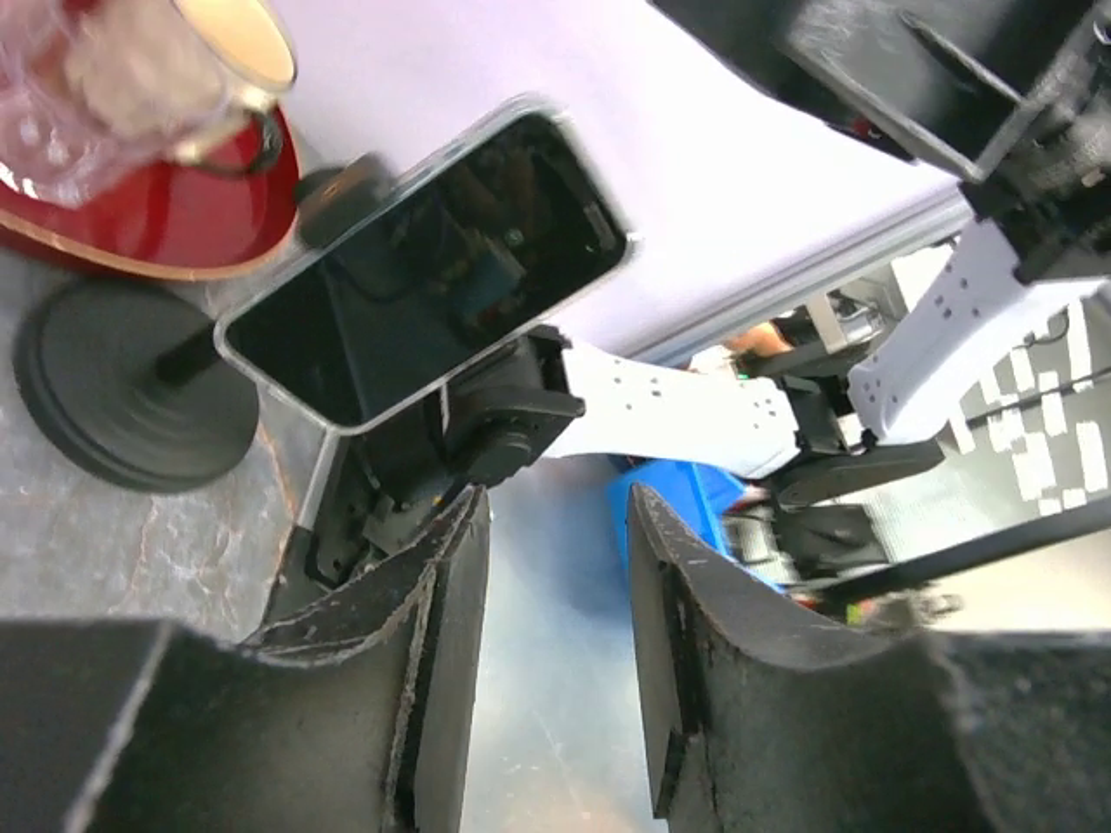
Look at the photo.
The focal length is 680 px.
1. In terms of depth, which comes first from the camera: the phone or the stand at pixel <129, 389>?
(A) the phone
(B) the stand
(A)
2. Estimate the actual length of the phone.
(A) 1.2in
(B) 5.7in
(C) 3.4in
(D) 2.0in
(B)
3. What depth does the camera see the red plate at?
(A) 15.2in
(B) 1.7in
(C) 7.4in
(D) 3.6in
(A)
